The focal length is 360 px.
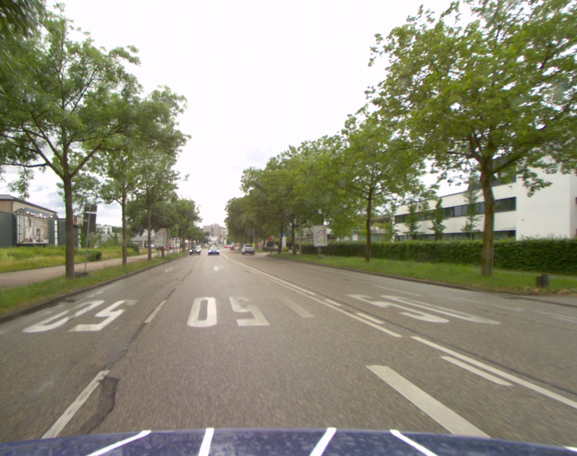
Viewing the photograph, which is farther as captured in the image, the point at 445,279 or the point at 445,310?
the point at 445,279

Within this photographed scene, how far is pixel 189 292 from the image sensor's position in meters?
12.1

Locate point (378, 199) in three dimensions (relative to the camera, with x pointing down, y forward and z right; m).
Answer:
(-2.18, 30.90, 6.69)

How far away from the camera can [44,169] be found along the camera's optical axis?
491 inches

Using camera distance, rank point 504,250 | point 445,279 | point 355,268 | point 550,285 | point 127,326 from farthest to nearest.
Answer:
point 355,268, point 504,250, point 445,279, point 550,285, point 127,326

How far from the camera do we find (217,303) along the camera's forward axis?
32.5 ft

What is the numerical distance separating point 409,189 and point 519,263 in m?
7.02

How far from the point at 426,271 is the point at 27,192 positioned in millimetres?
19346

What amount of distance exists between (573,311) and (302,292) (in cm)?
703

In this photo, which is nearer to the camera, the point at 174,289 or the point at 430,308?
the point at 430,308

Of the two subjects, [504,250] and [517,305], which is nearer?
[517,305]

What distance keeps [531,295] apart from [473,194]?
33.7 metres

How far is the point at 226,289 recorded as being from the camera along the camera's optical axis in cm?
1297

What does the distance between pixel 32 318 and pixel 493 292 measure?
1480 centimetres

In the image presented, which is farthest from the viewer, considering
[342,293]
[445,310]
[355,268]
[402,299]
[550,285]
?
[355,268]

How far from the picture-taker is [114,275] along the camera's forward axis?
54.7 feet

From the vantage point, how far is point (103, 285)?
13881 mm

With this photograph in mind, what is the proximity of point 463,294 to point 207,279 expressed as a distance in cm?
1027

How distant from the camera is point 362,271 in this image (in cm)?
2374

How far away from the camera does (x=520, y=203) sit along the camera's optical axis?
37853mm

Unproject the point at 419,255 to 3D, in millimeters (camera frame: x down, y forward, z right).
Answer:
(2154, 29738, 9334)

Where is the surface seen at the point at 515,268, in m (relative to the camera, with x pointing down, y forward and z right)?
(2.18, 21.53, 11.28)

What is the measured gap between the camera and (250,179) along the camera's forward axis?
47554 mm
